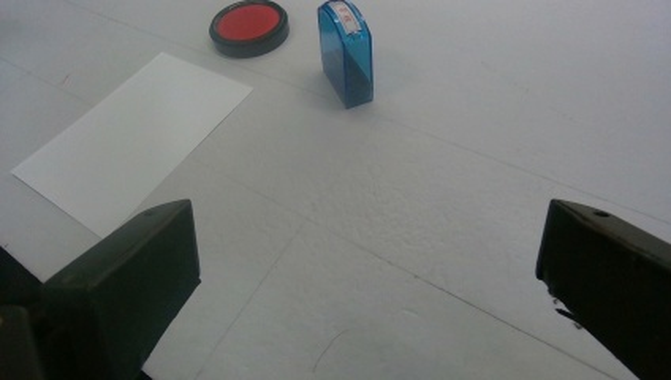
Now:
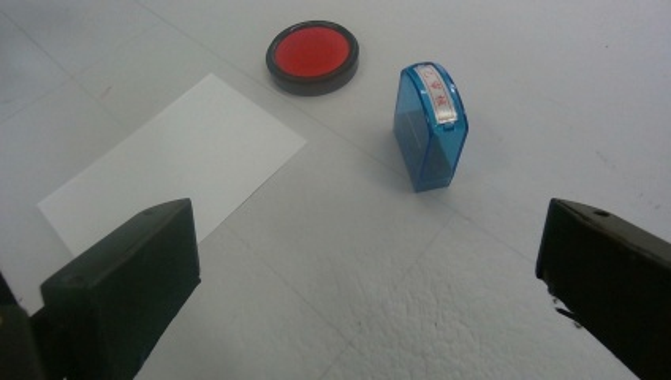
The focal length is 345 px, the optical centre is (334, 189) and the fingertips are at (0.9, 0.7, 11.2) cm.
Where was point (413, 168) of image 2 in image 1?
[340, 90]
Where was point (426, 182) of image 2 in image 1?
[353, 99]
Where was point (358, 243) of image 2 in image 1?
[305, 151]
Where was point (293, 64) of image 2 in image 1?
[233, 32]
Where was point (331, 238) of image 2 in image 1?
[282, 151]
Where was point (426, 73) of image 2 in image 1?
[336, 5]
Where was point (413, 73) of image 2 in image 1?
[327, 7]
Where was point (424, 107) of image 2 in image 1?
[338, 31]
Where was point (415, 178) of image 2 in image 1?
[343, 97]
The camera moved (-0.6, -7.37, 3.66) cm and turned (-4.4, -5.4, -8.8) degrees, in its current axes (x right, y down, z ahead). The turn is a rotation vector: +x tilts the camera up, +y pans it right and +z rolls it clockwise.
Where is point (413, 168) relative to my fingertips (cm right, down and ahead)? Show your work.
In image 1: (340, 90)
Lens distortion: small
Corrected for the turn = (340, 90) rotated by (4.4, 5.4, 8.8) degrees = (391, 64)
Parallax in y = 64 - 168 = -104 px
Pixels from centre = 64 - 189 = -125 px
Depth = (focal length × move down - pixels from centre × move ahead) / parallax = (345 × (-7.37) - (-125) × 3.66) / (-104) = (-2542.65 - (-457.5)) / (-104) = -2085.15 / (-104) = 20.0 cm
Right of the camera = (x - centre x) × depth / focal length = (413 - 334) × 20.0 / 345 = 4.6 cm
Down from the camera = (y - centre y) × depth / focal length = (168 - 189) × 20.0 / 345 = -1.2 cm
Offset = (right, down, depth) - fingertips = (4.6, -1.2, 20.0) - (0.9, 0.7, 11.2) = (3.7, -1.9, 8.8) cm
Would the fingertips close on that exact spot? no
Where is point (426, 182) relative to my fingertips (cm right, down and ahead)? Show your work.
In image 1: (353, 99)
Lens distortion: small
Corrected for the turn = (353, 99) rotated by (4.4, 5.4, 8.8) degrees = (403, 76)
Parallax in y = 76 - 182 = -106 px
Pixels from centre = 76 - 189 = -113 px
Depth = (focal length × move down - pixels from centre × move ahead) / parallax = (345 × (-7.37) - (-113) × 3.66) / (-106) = (-2542.65 - (-413.58)) / (-106) = -2129.07 / (-106) = 20.1 cm
Right of the camera = (x - centre x) × depth / focal length = (426 - 334) × 20.1 / 345 = 5.4 cm
Down from the camera = (y - centre y) × depth / focal length = (182 - 189) × 20.1 / 345 = -0.4 cm
Offset = (right, down, depth) - fingertips = (5.4, -0.4, 20.1) - (0.9, 0.7, 11.2) = (4.5, -1.1, 8.9) cm
Would the fingertips close on that exact spot? no
